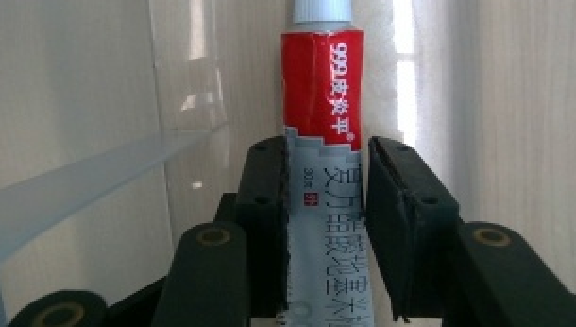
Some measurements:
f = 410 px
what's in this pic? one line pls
A black two-jaw gripper is positioned around a red and grey tube with a white cap, over a pale wood-look surface.
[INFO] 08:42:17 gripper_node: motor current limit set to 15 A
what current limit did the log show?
The motor current limit was set to 15 A.
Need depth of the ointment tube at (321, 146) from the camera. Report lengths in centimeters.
It's 9.4 cm away.
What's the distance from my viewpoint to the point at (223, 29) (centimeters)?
The camera is 11.9 cm from the point at (223, 29).
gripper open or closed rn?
Partly open, jaws around something
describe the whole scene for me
A red and silver-grey tube with a white cap and Chinese lettering sits between two black gripper jaws. Behind it is a pale, wood-look surface with some shiny reflections. A translucent panel or edge runs along the left side.
